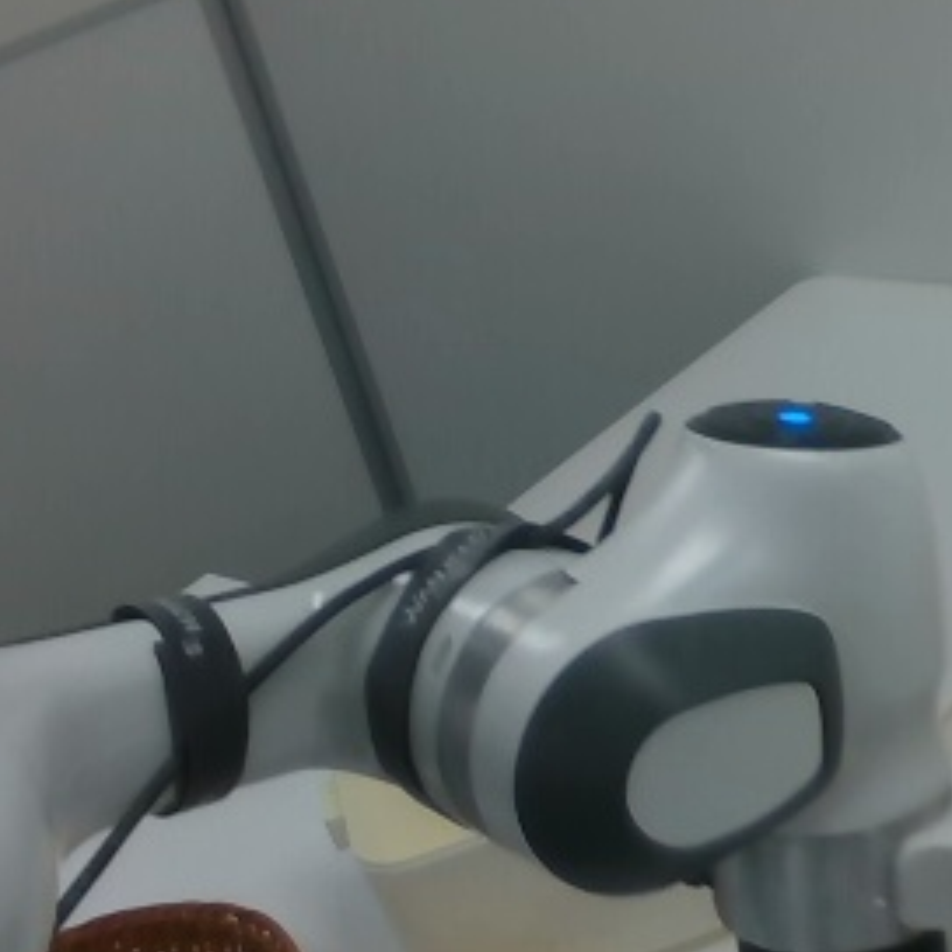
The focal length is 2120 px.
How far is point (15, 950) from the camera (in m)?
0.52
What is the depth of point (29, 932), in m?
0.52
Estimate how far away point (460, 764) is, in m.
0.64
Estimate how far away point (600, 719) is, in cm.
60.9
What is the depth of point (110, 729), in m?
0.63
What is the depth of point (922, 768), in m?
0.70
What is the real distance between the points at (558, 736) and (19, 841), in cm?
15.5
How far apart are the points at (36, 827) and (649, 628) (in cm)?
18.2
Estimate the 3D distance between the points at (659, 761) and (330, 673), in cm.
13.1
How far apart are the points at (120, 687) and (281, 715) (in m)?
0.06
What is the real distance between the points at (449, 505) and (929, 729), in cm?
18.1
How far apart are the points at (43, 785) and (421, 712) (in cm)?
13.4
